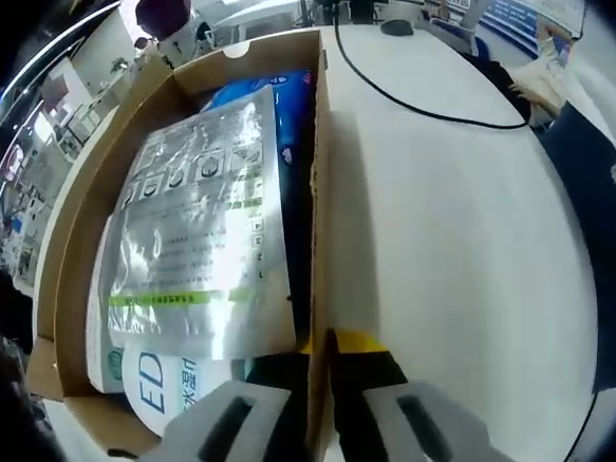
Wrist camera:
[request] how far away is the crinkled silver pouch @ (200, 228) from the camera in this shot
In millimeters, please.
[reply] Somewhere near 88mm.
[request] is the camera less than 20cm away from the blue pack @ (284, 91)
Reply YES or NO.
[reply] YES
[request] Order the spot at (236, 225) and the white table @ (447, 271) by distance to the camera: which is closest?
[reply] Going with the spot at (236, 225).
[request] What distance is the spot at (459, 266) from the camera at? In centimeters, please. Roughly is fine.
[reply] I'd estimate 12cm.
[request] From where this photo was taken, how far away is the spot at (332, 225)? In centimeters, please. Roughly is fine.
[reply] That's 15cm.
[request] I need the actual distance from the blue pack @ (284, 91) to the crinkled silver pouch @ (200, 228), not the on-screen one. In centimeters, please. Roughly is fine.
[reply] Just about 11cm.
